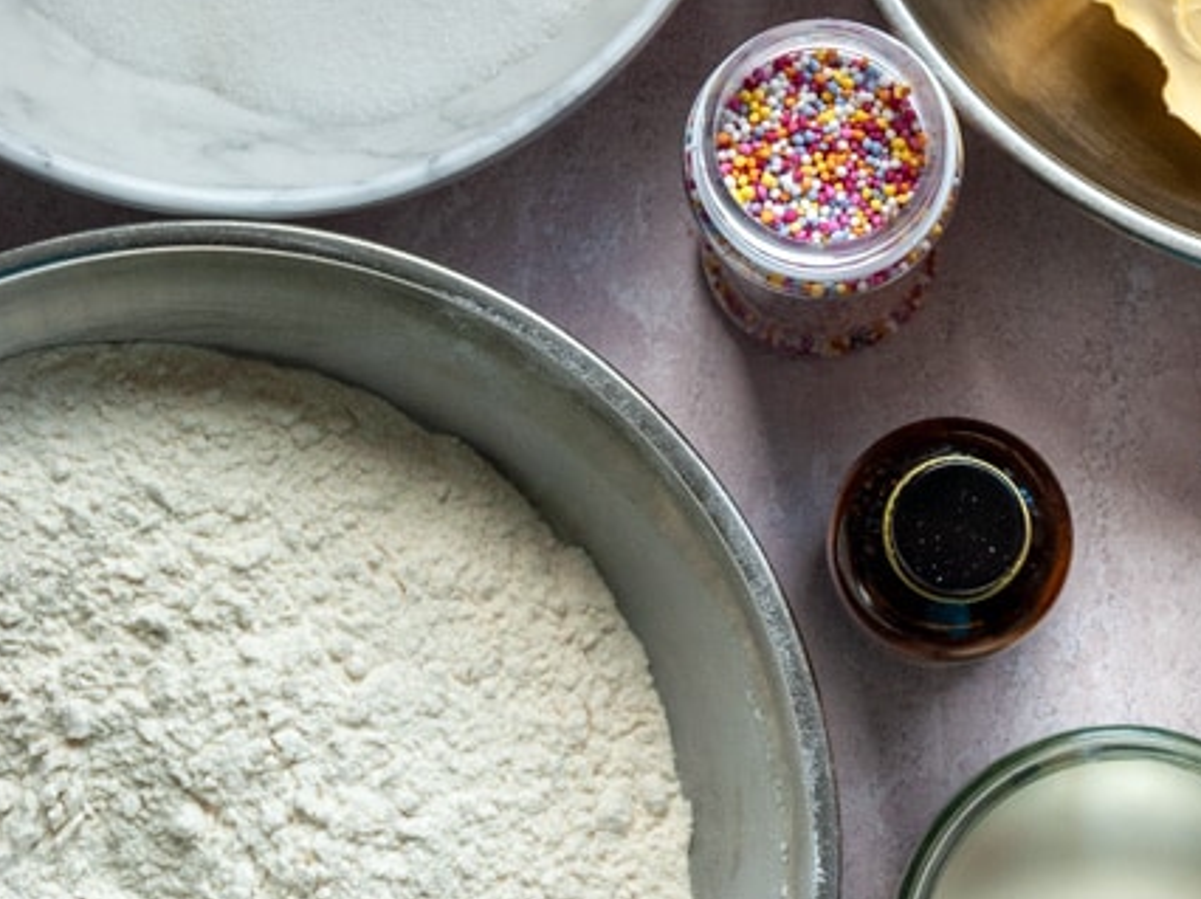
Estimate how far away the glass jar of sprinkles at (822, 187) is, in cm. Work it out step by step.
Edges: (822, 20), (822, 354)
Real size ~ 5.5 cm
Apparent size = 354 - 20 = 334 px
Focal length ~ 2360 px
Distance = focal length * real size / apparent size = 2360 * 5.5 / 334 = 38.9 cm
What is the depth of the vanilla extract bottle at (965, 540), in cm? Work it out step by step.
Edges: (826, 545), (1073, 545)
Real size ~ 4.2 cm
Apparent size = 1073 - 826 = 247 px
Distance = focal length * real size / apparent size = 2360 * 4.2 / 247 = 40.1 cm
